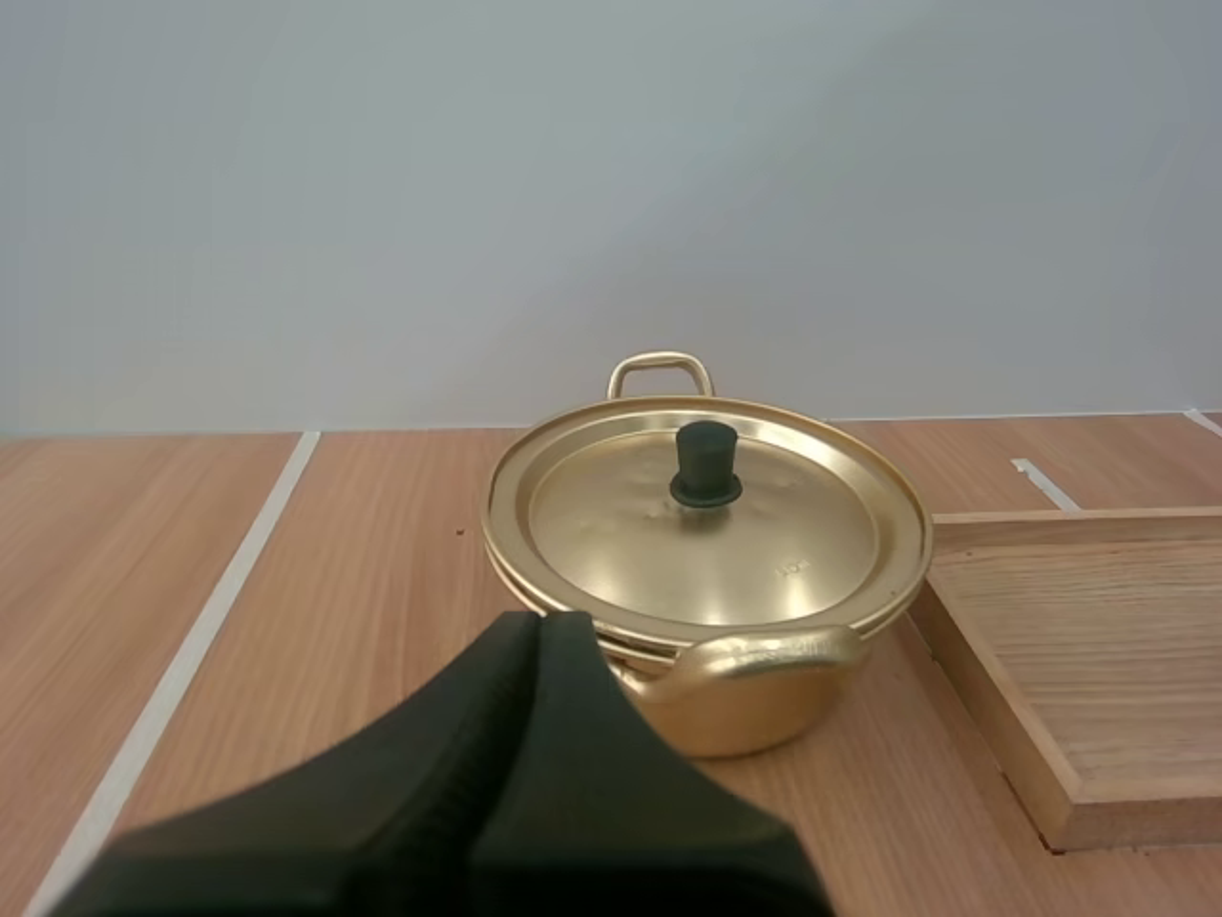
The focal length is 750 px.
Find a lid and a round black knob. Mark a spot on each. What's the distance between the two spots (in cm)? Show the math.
Lid: at (690, 520), depth ≈ 27.0 cm
Round black knob: at (707, 482), depth ≈ 27.5 cm
Difference in the image plane ≈ 1.5 cm
Depth difference = 27.5 - 27.0 = 0.5 cm
Straight-line distance = √(difference in the image plane² + depth difference²) = √(1.5² + 0.5²) = 1.6 cm
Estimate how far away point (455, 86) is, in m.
0.38
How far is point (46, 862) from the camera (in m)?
0.23
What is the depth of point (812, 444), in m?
0.33
